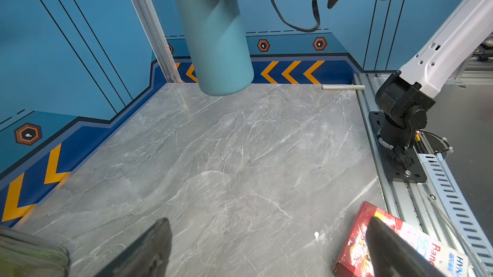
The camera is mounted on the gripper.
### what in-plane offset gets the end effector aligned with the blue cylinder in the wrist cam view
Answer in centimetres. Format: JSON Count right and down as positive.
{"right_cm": -7.2, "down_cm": -6.2}

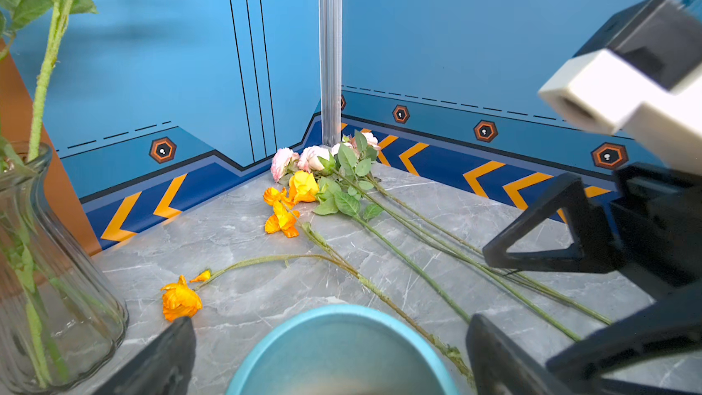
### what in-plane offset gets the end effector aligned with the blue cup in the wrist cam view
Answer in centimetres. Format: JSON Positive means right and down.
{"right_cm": 0.6, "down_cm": 2.7}

